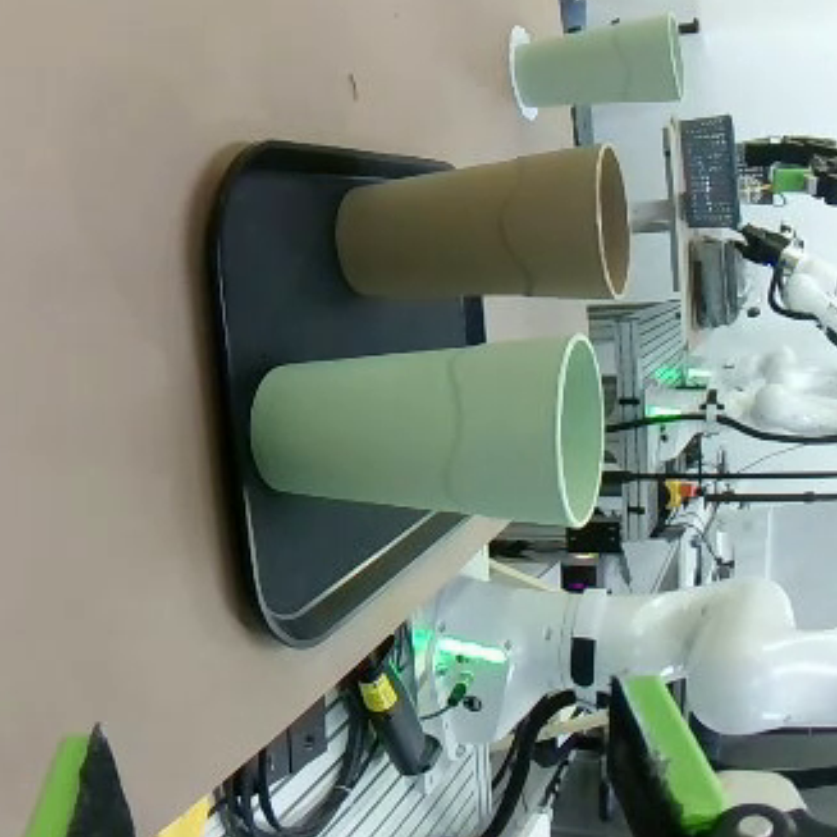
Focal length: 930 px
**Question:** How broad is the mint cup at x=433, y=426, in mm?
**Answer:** ~72 mm

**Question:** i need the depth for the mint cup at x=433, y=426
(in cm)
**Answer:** ~40.2 cm

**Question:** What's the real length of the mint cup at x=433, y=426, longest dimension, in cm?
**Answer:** ~17.4 cm

